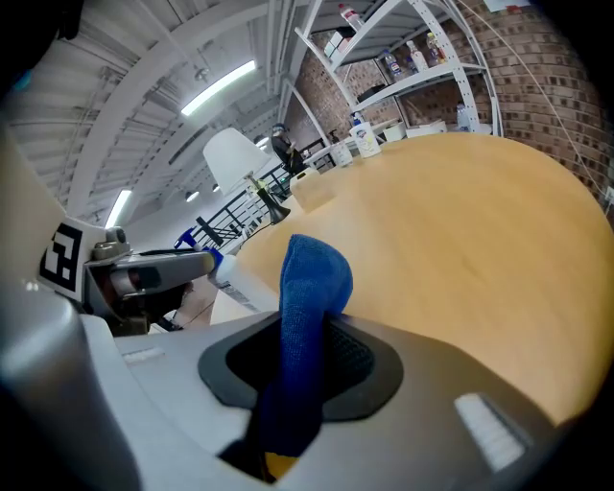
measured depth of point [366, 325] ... 0.069 m.
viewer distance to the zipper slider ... No zipper slider in this image.
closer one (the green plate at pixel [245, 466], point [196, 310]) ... No green plate visible.
